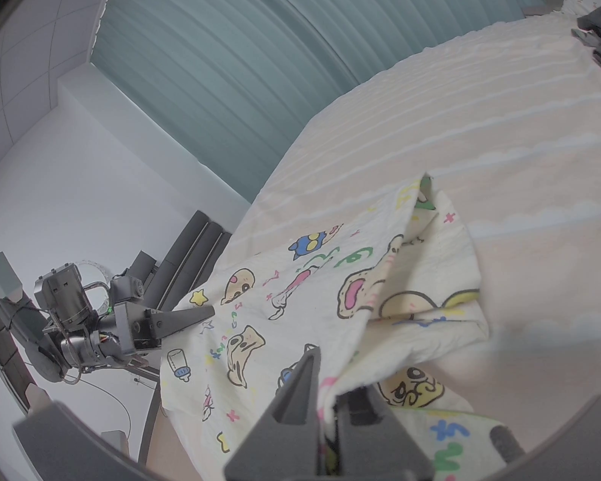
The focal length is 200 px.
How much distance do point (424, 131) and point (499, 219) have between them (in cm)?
19.1

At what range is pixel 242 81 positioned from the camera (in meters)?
1.250

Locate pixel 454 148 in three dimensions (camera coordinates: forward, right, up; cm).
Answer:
(16.3, 16.4, 10.3)

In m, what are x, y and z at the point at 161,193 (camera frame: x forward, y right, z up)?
(1.734, -1.400, 0.471)

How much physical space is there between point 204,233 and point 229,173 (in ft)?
2.266

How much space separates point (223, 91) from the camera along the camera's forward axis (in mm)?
1338

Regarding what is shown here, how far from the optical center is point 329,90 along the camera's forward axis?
1.164m

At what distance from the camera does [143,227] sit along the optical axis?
155.7 cm

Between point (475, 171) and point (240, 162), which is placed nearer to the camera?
point (475, 171)

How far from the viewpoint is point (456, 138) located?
0.556 ft

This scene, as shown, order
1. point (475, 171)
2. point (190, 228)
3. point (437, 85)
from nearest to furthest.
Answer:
1. point (475, 171)
2. point (437, 85)
3. point (190, 228)

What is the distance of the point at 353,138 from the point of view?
1.275ft

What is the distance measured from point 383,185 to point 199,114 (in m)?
2.009

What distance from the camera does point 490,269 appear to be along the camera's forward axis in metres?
0.086

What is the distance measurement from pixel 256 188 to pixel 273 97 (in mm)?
1009

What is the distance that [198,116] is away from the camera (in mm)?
1549

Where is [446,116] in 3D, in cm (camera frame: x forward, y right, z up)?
(20.5, 20.1, 17.9)

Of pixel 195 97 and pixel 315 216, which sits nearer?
pixel 315 216

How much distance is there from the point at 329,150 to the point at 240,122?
150.4cm

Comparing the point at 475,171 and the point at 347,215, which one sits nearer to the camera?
the point at 475,171

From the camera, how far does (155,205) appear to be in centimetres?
167.7

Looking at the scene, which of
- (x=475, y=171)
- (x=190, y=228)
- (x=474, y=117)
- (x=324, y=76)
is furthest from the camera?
(x=190, y=228)

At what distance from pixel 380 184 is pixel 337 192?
7.8 cm
